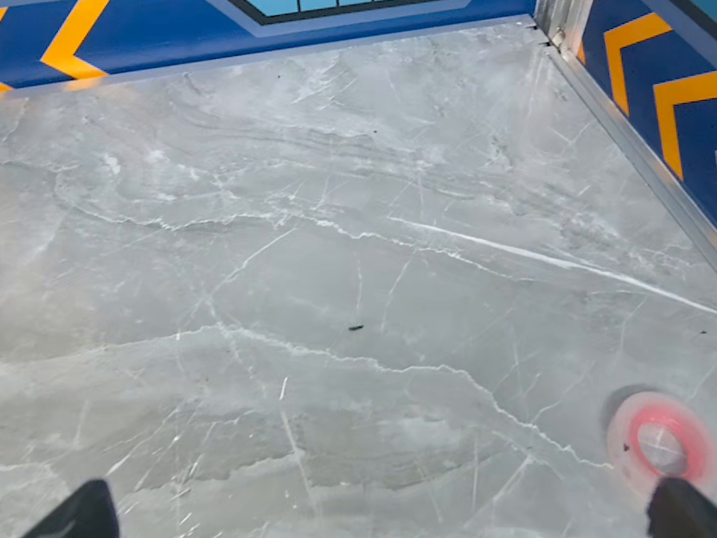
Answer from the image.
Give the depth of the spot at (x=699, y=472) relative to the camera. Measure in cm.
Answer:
27.0cm, roughly.
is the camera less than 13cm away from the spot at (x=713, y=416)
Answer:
No.
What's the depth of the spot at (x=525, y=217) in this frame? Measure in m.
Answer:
Estimated at 0.367m.
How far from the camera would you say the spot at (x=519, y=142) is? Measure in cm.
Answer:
Roughly 41.0cm from the viewpoint.
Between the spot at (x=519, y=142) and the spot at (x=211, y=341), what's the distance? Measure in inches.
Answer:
Estimated: 10.4in.
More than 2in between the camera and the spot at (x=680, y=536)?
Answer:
Yes.
